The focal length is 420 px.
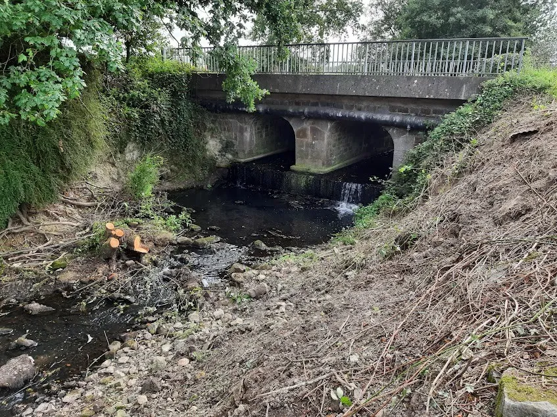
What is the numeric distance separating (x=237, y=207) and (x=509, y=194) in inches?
310

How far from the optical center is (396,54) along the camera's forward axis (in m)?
10.8

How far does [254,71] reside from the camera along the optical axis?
11.9m

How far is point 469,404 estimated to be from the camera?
240cm

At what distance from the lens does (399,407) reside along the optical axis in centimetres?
259

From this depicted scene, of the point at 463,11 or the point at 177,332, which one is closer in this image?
the point at 177,332

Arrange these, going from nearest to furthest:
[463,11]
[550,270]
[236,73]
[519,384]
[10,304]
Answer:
[519,384], [550,270], [10,304], [236,73], [463,11]

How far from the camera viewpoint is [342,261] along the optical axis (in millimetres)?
6121

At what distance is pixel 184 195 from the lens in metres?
12.8

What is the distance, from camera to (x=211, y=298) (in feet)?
21.4

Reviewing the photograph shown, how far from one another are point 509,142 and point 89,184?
8681 millimetres

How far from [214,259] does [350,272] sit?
12.0 ft

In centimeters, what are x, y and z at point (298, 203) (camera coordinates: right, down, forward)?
(57, -13, 1207)

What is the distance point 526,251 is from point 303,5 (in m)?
10.9

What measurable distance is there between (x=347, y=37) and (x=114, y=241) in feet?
58.0

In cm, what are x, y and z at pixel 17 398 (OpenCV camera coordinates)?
(-294, 214, 470)

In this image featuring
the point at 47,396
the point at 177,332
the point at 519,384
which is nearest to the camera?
the point at 519,384

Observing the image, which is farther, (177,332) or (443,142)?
(443,142)

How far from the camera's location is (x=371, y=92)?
10938mm

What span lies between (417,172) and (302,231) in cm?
298

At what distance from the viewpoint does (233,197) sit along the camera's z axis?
41.9 feet

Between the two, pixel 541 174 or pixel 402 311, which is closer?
pixel 402 311

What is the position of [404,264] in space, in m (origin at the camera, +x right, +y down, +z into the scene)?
(1.49, 0.66, 4.93)
